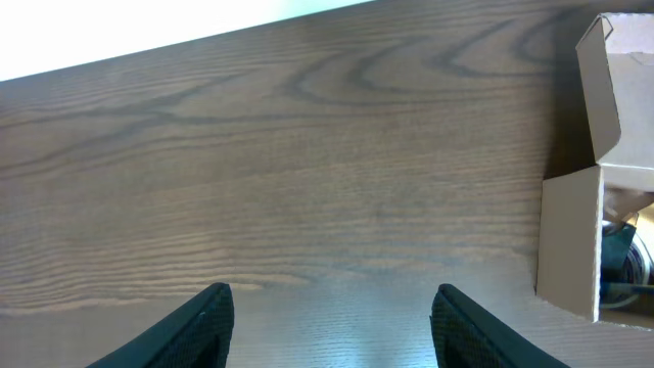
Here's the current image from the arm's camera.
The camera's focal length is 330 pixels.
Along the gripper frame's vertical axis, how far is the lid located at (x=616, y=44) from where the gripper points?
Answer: up 5.3 centimetres
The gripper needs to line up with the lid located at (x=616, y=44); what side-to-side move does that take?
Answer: right 28.9 centimetres
